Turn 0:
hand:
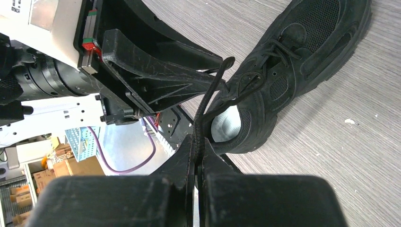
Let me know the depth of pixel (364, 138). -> 25.3 centimetres
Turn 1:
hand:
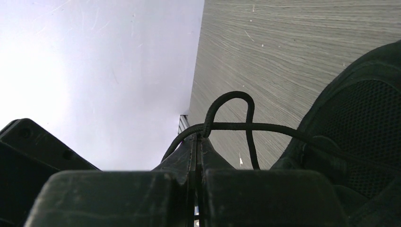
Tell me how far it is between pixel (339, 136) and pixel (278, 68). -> 16.1 centimetres
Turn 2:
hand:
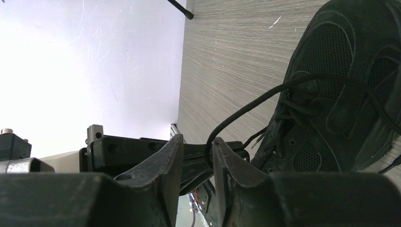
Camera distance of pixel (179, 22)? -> 69.4 centimetres
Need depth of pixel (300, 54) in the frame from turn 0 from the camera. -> 22.5 centimetres
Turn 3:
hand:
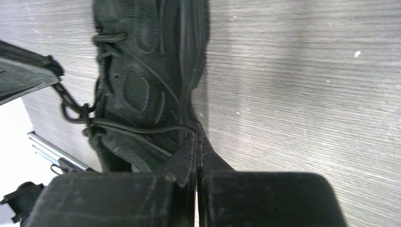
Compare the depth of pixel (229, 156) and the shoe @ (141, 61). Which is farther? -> pixel (229, 156)
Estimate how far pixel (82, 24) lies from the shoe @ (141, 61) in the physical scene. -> 20.5 centimetres
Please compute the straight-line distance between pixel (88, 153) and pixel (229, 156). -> 36.5 centimetres
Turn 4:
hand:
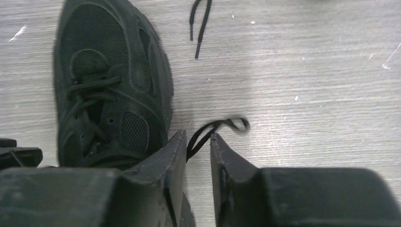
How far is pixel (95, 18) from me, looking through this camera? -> 15.8 centimetres
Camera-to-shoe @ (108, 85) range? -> 14.4 centimetres
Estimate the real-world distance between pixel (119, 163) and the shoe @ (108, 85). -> 5.6 centimetres
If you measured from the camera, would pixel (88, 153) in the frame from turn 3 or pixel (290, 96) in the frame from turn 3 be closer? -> pixel (290, 96) in the frame from turn 3
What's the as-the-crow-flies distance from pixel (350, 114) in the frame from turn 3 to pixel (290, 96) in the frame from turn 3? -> 4.5 centimetres
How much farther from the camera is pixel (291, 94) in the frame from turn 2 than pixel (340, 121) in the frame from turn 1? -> 6.2 centimetres
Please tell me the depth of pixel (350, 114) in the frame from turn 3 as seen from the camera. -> 15.1 centimetres
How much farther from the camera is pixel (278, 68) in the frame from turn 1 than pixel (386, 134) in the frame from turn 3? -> 11.5 centimetres
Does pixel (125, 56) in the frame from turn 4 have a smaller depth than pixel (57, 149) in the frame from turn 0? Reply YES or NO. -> YES
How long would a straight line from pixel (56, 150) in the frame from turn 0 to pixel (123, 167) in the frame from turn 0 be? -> 365.2 centimetres
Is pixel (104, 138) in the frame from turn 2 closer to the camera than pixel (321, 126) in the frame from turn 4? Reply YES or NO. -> YES
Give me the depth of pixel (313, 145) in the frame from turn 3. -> 17.5 centimetres
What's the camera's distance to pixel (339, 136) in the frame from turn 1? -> 11.5 centimetres
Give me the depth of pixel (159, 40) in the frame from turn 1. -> 58.0 centimetres
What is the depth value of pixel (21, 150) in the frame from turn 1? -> 14.0 centimetres
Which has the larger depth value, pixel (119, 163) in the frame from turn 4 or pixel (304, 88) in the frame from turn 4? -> pixel (304, 88) in the frame from turn 4
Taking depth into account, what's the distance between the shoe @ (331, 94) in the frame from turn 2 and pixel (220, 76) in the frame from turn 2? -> 31.2 centimetres
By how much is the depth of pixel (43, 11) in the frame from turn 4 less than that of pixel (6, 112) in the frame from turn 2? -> 41.1 centimetres
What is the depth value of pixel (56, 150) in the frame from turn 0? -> 359.9 centimetres
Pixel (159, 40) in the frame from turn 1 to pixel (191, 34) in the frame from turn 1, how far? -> 9.3 centimetres
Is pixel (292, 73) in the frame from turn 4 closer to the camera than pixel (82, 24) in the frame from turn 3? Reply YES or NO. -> YES
